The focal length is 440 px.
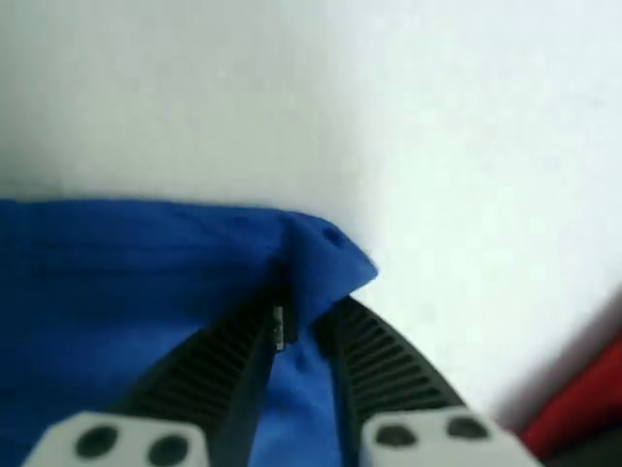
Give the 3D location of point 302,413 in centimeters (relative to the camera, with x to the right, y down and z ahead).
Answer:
(-0.1, 5.8, 13.7)

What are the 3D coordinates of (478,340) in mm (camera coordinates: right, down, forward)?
(50, 32, 128)

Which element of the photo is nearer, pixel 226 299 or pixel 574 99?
pixel 574 99

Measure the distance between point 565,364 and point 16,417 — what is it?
0.533 ft

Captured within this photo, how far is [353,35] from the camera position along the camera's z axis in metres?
0.096

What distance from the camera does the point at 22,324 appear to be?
0.393ft

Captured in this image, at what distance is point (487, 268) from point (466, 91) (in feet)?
0.154

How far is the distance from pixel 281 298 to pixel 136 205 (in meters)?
0.045

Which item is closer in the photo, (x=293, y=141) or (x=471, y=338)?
(x=293, y=141)

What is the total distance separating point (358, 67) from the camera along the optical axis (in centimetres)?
9.9

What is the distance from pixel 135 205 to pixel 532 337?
0.379 ft

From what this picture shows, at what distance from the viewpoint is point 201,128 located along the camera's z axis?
10.7 cm

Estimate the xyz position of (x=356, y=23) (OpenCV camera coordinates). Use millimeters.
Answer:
(11, -44, 95)

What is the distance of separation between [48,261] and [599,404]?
0.531 ft

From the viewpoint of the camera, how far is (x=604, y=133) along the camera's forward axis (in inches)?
4.15

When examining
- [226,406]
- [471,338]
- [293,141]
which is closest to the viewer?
[226,406]

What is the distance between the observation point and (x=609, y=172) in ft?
0.358

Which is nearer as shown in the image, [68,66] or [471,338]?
[68,66]

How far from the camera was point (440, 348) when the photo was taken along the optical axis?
0.130 metres

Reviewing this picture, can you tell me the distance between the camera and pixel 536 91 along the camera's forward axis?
4.00 inches

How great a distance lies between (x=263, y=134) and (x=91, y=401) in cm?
9.5

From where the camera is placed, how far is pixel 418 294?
0.122m

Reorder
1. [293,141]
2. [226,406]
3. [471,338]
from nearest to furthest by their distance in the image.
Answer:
[226,406], [293,141], [471,338]
